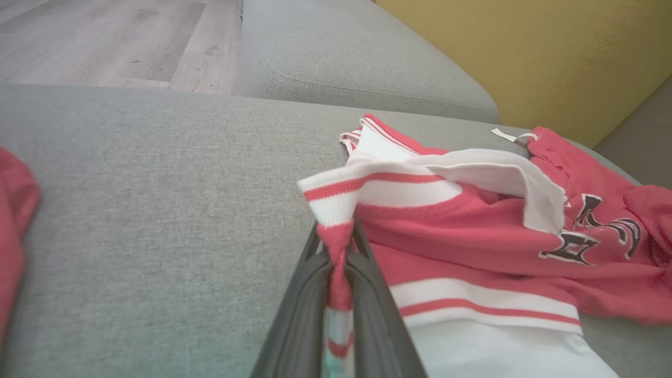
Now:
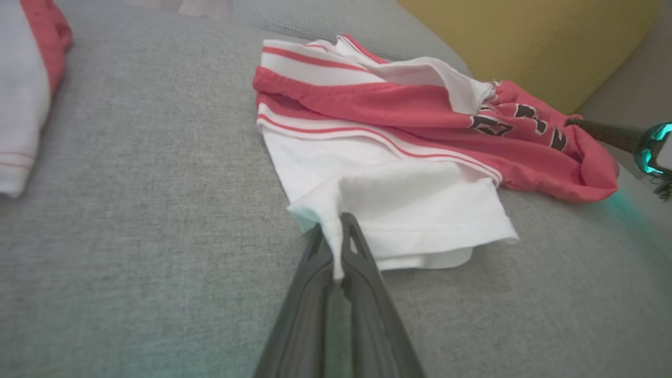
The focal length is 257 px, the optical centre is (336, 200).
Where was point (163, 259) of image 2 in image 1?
out of view
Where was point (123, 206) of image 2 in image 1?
out of view
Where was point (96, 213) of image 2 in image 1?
out of view
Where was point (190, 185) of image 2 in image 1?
out of view
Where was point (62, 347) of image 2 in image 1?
out of view
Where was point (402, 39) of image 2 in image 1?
[419, 76]
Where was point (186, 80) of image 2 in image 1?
[178, 239]
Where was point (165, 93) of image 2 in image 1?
[150, 274]
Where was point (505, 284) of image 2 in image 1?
out of view
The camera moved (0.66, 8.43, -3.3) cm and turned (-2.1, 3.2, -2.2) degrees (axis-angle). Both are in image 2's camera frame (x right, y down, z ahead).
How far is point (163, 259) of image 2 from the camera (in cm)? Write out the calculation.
In image 1: out of view, so can't triangulate
Depth by eye ≈ 8.8 cm
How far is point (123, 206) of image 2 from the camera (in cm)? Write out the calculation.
In image 1: out of view, so can't triangulate
Depth by eye ≈ 9.4 cm
